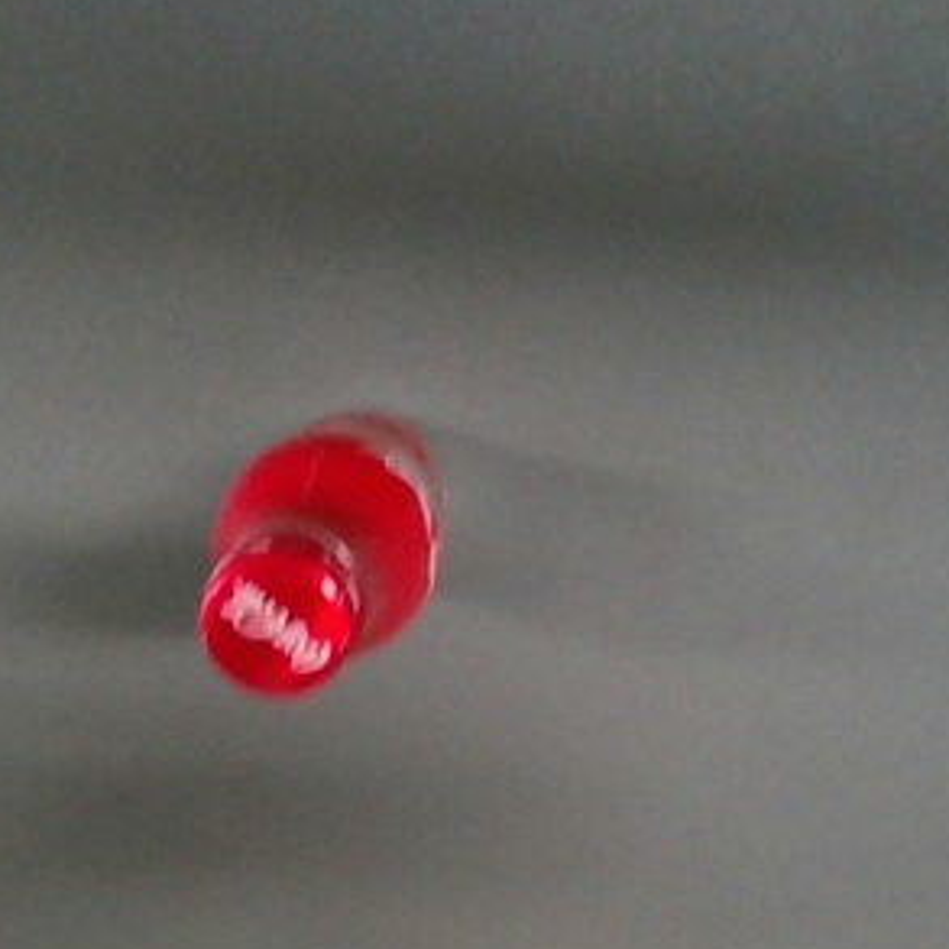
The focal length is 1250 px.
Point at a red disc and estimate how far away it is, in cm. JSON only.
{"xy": [283, 600], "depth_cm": 20.9}
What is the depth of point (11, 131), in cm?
36.0
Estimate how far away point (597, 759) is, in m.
0.401
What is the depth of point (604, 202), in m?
0.361
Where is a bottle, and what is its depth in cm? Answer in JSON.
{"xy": [325, 526], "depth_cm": 22.5}
